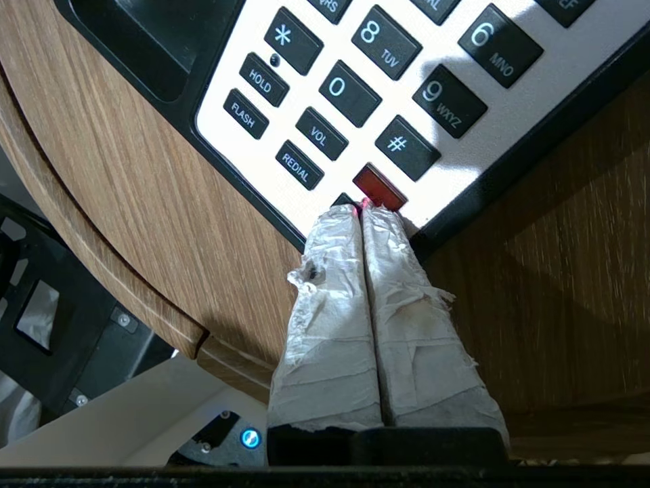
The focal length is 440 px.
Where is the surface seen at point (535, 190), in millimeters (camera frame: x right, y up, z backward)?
(65, 17, -136)

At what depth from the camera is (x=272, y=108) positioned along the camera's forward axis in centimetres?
12.6

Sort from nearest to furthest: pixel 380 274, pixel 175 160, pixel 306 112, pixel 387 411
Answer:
1. pixel 387 411
2. pixel 380 274
3. pixel 306 112
4. pixel 175 160

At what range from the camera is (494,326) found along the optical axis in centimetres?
15.6

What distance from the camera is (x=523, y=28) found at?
0.087 meters

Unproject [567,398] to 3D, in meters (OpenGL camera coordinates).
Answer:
(0.085, -0.054, -0.153)

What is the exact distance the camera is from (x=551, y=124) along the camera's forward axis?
93 millimetres

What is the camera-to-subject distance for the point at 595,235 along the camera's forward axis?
0.133m

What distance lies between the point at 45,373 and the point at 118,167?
329mm

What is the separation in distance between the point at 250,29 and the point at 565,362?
0.146 meters

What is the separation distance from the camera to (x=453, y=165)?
107mm

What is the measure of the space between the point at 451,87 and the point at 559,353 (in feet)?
0.337

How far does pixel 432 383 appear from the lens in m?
0.076

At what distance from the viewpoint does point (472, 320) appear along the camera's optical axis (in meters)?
0.158

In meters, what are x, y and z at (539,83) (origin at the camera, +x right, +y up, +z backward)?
(0.044, 0.033, -0.090)

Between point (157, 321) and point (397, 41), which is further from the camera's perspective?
point (157, 321)

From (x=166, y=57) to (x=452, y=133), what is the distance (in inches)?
4.11

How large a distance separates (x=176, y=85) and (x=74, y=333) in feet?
1.174

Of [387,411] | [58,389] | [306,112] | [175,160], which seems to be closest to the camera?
[387,411]

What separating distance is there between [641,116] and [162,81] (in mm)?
147

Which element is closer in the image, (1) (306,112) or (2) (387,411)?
(2) (387,411)

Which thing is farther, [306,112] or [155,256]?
[155,256]

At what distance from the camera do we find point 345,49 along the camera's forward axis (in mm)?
107
